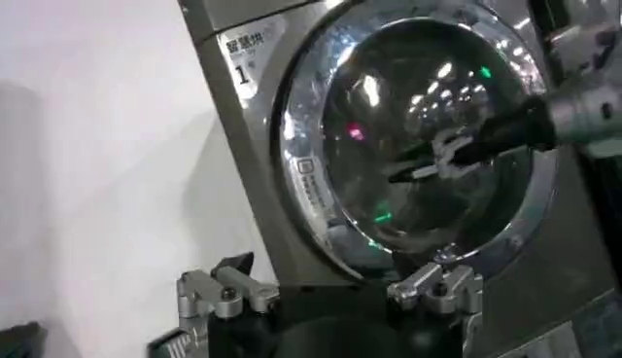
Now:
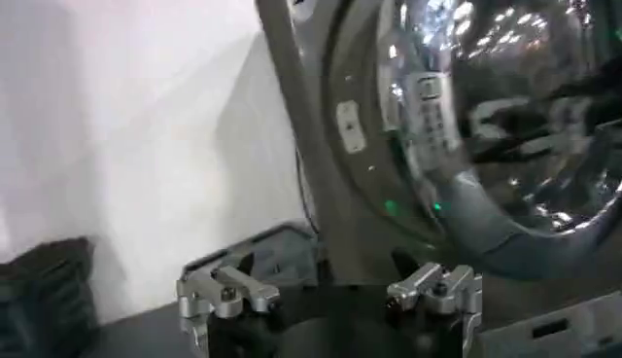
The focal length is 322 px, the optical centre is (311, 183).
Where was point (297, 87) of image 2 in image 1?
[249, 152]
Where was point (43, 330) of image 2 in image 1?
out of view
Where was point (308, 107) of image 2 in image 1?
[259, 170]
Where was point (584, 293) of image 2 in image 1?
[537, 327]
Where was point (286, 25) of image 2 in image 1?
[235, 100]
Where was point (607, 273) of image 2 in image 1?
[553, 305]
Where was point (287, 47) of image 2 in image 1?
[237, 118]
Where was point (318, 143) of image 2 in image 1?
[271, 202]
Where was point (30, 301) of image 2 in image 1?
out of view
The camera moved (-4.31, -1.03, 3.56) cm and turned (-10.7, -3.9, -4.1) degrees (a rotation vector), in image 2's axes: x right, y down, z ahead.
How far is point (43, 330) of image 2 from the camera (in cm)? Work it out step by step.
Match in image 1: out of view, so can't triangulate
Depth by eye ~ 103.1 cm
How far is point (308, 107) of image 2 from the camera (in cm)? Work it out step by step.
Match in image 1: (259, 170)
Lens distortion: small
Without the rotation = (259, 170) rotated by (10.7, 3.9, 4.1) degrees = (284, 106)
Parallax in x = 284 - 308 = -24 px
Pixels from centre = 284 - 311 = -27 px
Depth = (focal length * move right - pixels from centre * move ahead) / parallax = (322 * (-4.31) - (-27) * 3.56) / (-24) = (-1387.82 - (-96.12)) / (-24) = -1291.7 / (-24) = 53.8 cm
